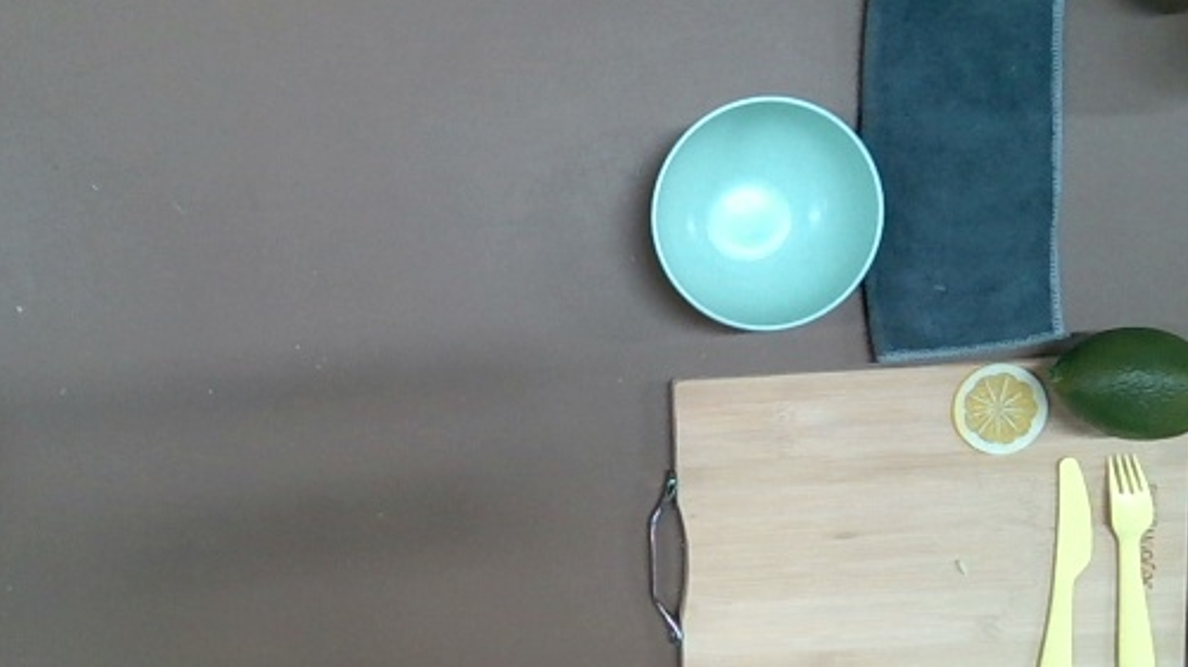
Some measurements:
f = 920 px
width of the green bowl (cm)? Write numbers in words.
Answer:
thirteen centimetres
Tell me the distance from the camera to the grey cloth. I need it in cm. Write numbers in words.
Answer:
fifty-six centimetres
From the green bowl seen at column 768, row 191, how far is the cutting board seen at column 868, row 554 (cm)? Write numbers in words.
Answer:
twenty-four centimetres
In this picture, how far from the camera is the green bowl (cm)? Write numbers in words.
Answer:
fifty-six centimetres
